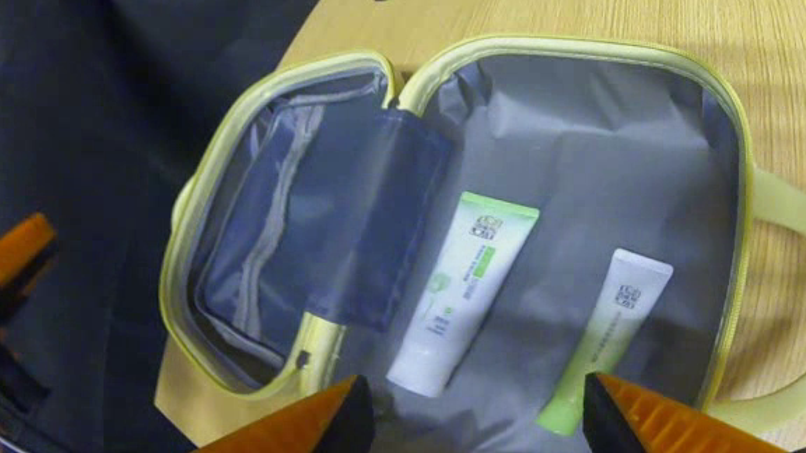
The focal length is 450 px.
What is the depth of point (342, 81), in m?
0.372
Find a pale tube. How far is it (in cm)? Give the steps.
Pixel: (490, 224)
Edges: (427, 281), (489, 306)
Apparent size = sqrt((489 - 427)**2 + (306 - 281)**2) = 67 px
True size ~ 4.2 cm
Distance from the camera = focal length * true size / apparent size = 450 * 4.2 / 67 = 28.2 cm
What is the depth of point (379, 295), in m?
0.283
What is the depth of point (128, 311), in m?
0.618
